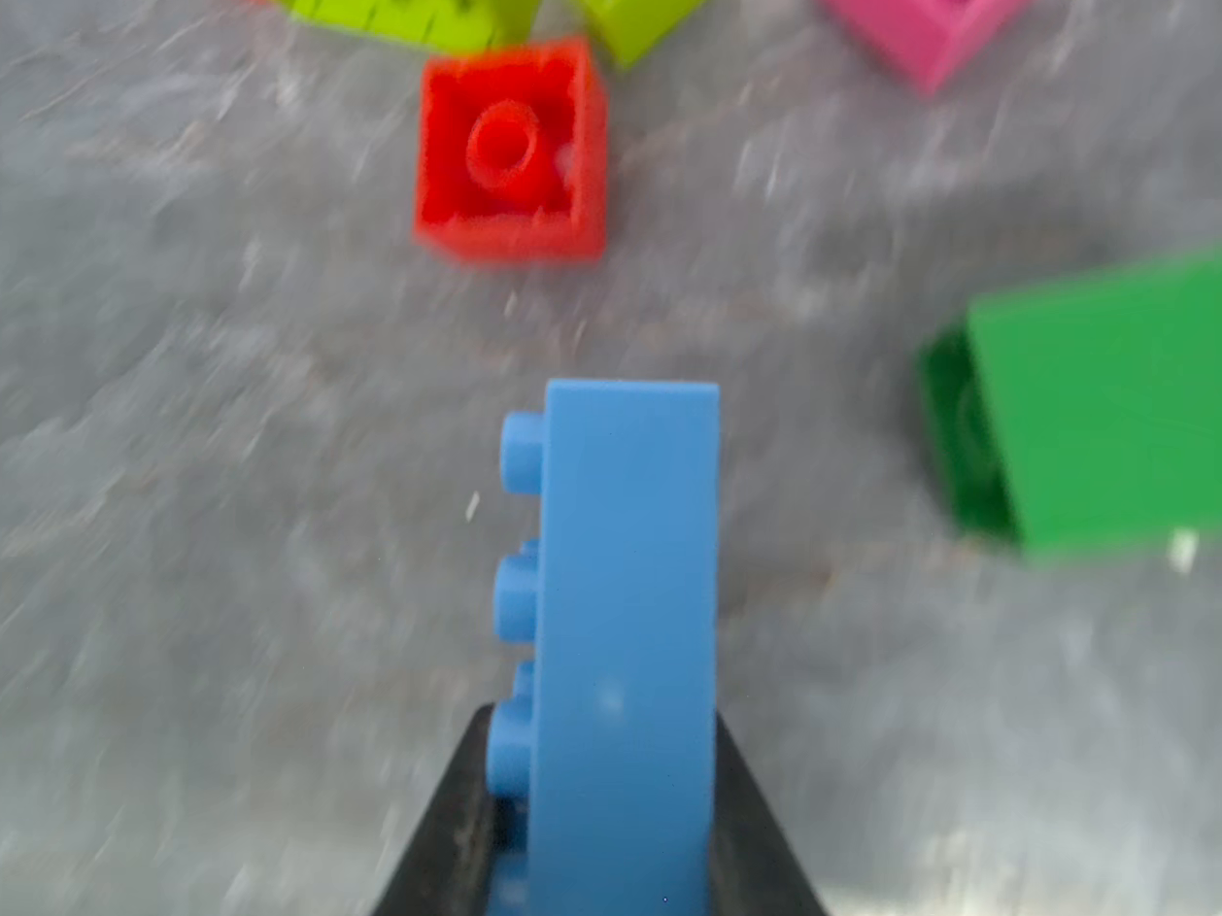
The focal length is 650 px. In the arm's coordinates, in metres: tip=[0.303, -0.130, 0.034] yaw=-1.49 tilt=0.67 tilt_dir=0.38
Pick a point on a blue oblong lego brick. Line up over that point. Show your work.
Blue oblong lego brick: at (623, 602)
Spot straight below the gripper: (625, 688)
Offset right in the picture ≈ 0.011 m
Offset up in the picture ≈ 0.024 m
Picture right, in the arm's axes = (cos(yaw), sin(yaw)) = (cos(-1.49), sin(-1.49)) = (0.081, -0.997)
Picture up, in the arm's axes = (-sin(yaw), cos(yaw)) = (0.997, 0.081)
Move = offset right · picture right + offset up · picture up = 0.011 · (0.081, -0.997) + 0.024 · (0.997, 0.081) = (0.025, -0.009) m
Target = tip + move = (0.303, -0.130) + (0.025, -0.009) = (0.328, -0.139) m
Distance to move = √(0.025² + (-0.009)²) = 0.027 m
Lined up to begin with (within 0.02 m)? 0.027 ≥ 0.02, so no
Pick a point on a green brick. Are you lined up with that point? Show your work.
Green brick: at (1164, 400)
Spot straight below the gripper: (625, 688)
Offset right in the picture ≈ 0.077 m
Offset up in the picture ≈ 0.046 m
Picture right, in the arm's axes = (cos(yaw), sin(yaw)) = (cos(-1.49), sin(-1.49)) = (0.081, -0.997)
Picture up, in the arm's axes = (-sin(yaw), cos(yaw)) = (0.997, 0.081)
Move = offset right · picture right + offset up · picture up = 0.077 · (0.081, -0.997) + 0.046 · (0.997, 0.081) = (0.052, -0.073) m
Target = tip + move = (0.303, -0.130) + (0.052, -0.073) = (0.355, -0.203) m
Distance to move = √(0.052² + (-0.073)²) = 0.090 m
Lined up (within 0.02 m)? 0.090 ≥ 0.02, so no
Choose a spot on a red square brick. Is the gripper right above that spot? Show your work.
Red square brick: at (511, 149)
Spot straight below the gripper: (625, 688)
Offset right in the picture ≈ -0.015 m
Offset up in the picture ≈ 0.095 m
Picture right, in the arm's axes = (cos(yaw), sin(yaw)) = (cos(-1.49), sin(-1.49)) = (0.081, -0.997)
Picture up, in the arm's axes = (-sin(yaw), cos(yaw)) = (0.997, 0.081)
Move = offset right · picture right + offset up · picture up = -0.015 · (0.081, -0.997) + 0.095 · (0.997, 0.081) = (0.094, 0.023) m
Target = tip + move = (0.303, -0.130) + (0.094, 0.023) = (0.397, -0.107) m
Distance to move = √(0.094² + 0.023²) = 0.097 m
Lined up (within 0.02 m)? 0.097 ≥ 0.02, so no
